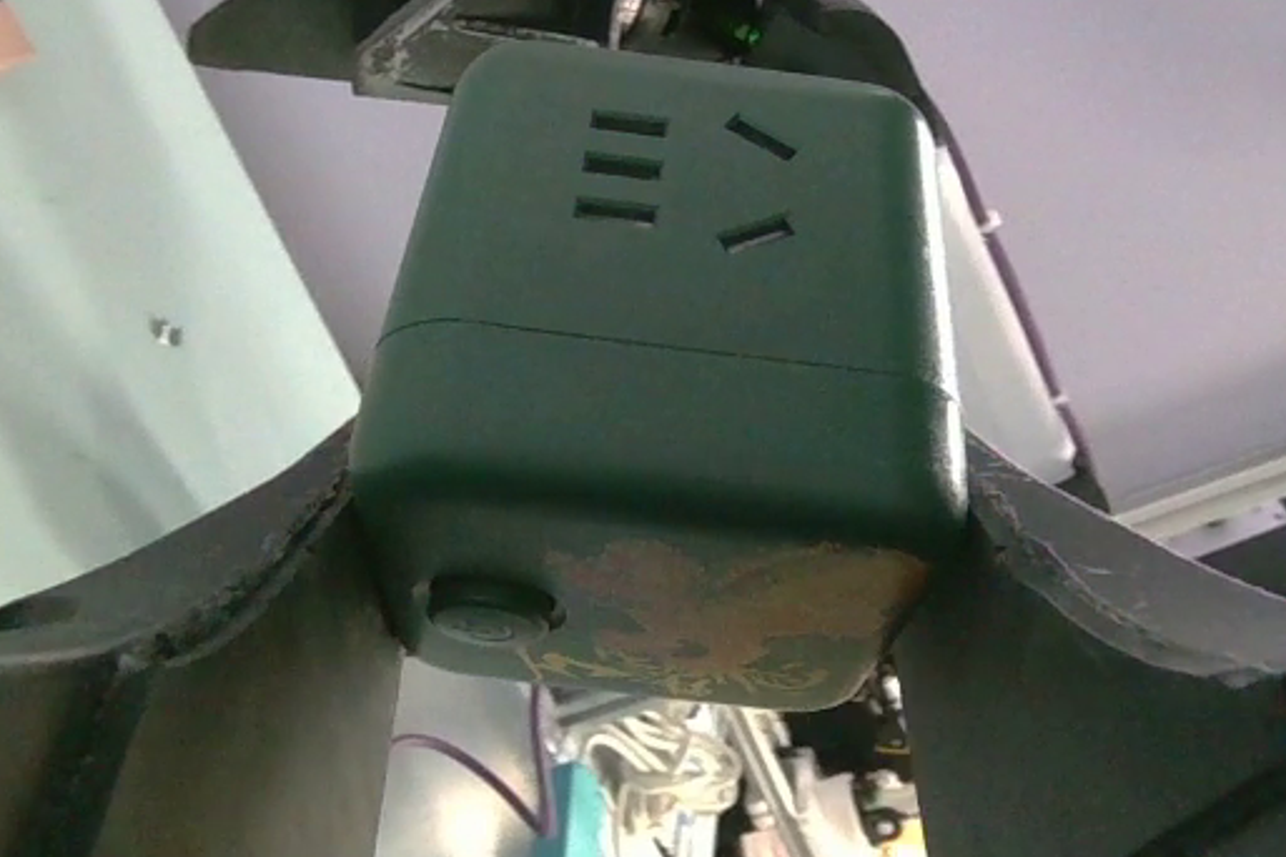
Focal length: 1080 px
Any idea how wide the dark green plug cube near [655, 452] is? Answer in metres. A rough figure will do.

That'd be about 0.05 m.

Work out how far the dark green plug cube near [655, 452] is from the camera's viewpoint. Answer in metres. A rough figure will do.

Somewhere near 0.09 m.

